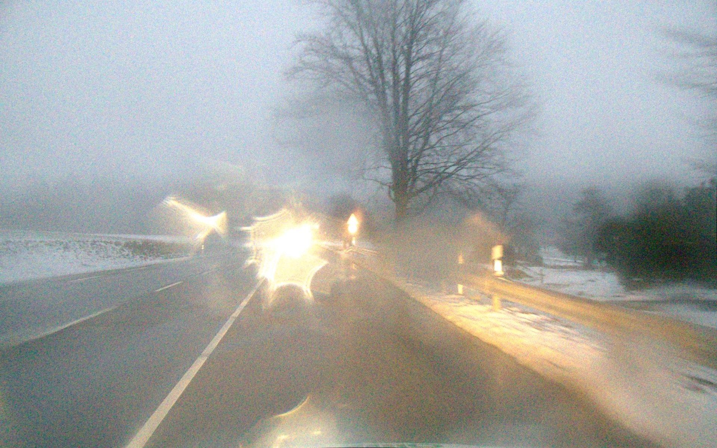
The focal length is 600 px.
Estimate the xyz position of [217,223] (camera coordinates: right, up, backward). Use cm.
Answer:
(-1088, -21, -4471)

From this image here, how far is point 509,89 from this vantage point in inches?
1033

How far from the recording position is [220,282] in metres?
18.2

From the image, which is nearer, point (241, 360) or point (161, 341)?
point (241, 360)

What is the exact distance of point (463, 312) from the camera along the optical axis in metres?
10.6

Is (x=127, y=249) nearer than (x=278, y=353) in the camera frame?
No

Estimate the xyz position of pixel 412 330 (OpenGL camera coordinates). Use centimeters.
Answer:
(77, -169, -971)

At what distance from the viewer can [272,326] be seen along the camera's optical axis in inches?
383

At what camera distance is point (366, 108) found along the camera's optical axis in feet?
92.5

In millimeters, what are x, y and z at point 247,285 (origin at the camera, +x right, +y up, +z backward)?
(-3312, -1761, -17011)

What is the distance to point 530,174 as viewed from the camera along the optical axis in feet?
85.0

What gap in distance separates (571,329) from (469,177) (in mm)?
16979

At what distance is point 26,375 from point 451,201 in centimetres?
2109

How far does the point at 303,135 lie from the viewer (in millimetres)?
27171

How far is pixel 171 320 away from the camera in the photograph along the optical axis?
35.1 ft

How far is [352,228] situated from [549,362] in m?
39.3

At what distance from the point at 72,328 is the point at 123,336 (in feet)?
4.44

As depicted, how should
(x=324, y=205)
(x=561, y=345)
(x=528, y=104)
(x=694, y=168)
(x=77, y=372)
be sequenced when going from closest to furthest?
(x=77, y=372) < (x=561, y=345) < (x=694, y=168) < (x=528, y=104) < (x=324, y=205)

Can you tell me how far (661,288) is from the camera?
1913 cm

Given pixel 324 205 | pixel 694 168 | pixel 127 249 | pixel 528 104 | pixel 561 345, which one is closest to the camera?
pixel 561 345

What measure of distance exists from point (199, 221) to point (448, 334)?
3747cm

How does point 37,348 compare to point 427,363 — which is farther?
point 37,348

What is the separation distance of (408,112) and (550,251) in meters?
19.7
